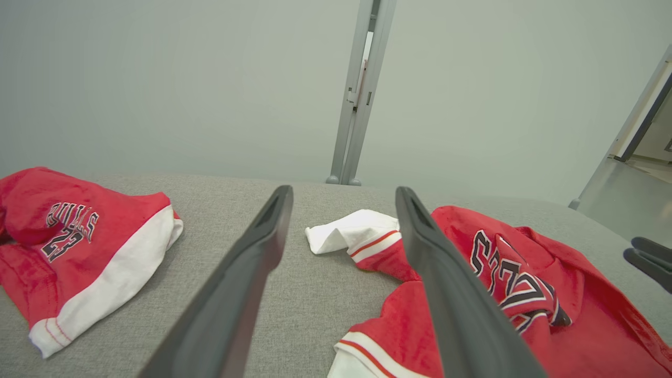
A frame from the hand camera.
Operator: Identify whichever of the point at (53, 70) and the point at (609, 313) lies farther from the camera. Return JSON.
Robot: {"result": "point at (53, 70)"}
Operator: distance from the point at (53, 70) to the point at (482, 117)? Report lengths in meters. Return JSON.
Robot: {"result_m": 1.113}
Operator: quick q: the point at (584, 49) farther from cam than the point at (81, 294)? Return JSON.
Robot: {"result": true}
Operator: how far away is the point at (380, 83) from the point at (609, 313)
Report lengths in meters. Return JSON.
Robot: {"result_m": 0.607}
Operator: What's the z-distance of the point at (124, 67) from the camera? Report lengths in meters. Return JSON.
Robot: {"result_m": 0.574}
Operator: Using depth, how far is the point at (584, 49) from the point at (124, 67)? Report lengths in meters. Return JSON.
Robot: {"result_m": 1.224}
